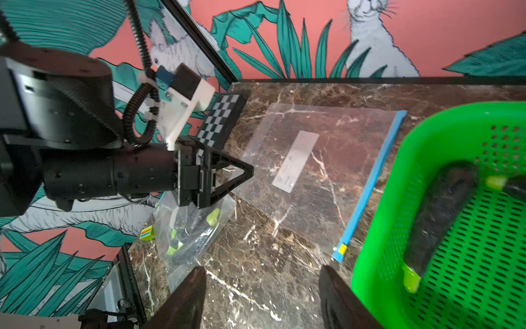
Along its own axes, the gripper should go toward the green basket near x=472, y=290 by 23.6 cm to the right and 11.7 cm down.
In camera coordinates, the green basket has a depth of 20.5 cm.
